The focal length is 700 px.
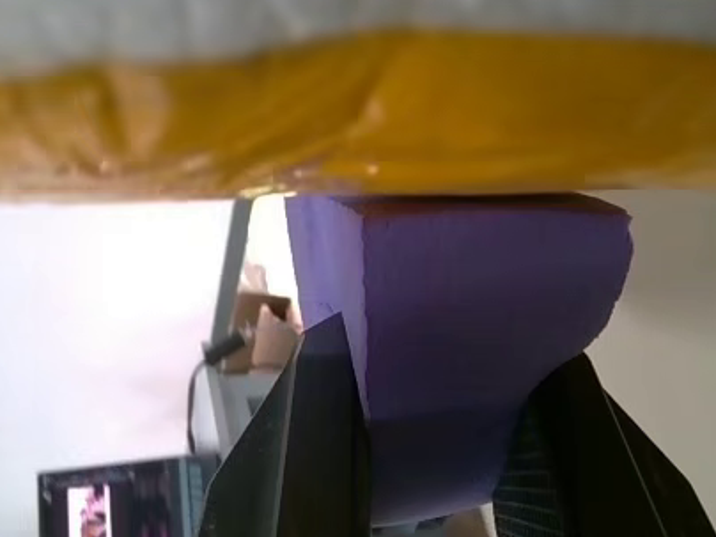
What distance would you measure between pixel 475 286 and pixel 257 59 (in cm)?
2.8

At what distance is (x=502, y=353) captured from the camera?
0.070 meters

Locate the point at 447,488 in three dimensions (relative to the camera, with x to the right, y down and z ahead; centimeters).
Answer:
(1.0, 2.6, 8.2)

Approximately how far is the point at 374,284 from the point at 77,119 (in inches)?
1.14

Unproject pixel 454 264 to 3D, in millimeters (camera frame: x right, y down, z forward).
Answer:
(9, 0, 63)

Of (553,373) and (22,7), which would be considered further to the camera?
(553,373)

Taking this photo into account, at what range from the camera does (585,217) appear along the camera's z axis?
0.207 ft

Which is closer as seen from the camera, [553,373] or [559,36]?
[559,36]

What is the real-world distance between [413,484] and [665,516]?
0.027 meters

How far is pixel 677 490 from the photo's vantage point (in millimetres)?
67

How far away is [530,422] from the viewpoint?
0.073 metres

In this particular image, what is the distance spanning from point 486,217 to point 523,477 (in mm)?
31

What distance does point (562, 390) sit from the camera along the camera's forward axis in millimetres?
73

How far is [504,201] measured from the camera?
0.063 m

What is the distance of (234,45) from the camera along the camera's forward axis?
0.175 ft

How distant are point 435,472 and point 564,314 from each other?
0.080 feet

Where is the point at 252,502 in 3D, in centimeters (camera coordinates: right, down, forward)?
(-1.0, 2.1, 6.3)

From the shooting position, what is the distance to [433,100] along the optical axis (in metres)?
0.057

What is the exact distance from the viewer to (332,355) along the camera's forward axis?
7.4cm

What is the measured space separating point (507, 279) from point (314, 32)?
1.10 inches
